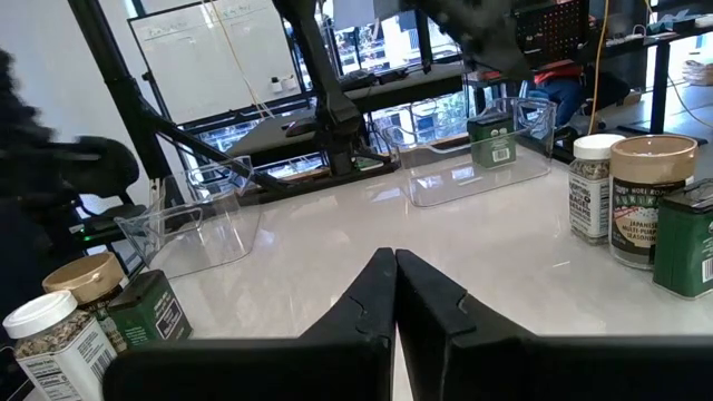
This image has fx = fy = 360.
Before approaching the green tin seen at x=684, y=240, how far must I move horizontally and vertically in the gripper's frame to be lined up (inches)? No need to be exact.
Right by 9 inches, down by 3 inches
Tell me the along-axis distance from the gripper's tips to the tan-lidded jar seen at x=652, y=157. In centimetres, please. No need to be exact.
Roughly 19 centimetres
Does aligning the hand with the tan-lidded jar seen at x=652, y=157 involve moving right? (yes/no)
Yes
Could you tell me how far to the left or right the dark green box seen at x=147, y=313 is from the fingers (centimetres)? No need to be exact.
Left by 20 centimetres
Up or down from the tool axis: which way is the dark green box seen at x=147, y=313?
Down
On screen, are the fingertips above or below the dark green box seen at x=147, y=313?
Above
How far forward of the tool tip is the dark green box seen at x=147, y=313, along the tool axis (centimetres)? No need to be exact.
Roughly 17 centimetres
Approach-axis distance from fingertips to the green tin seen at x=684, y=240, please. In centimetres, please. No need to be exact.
Roughly 15 centimetres
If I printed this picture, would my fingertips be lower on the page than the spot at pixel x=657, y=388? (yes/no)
No
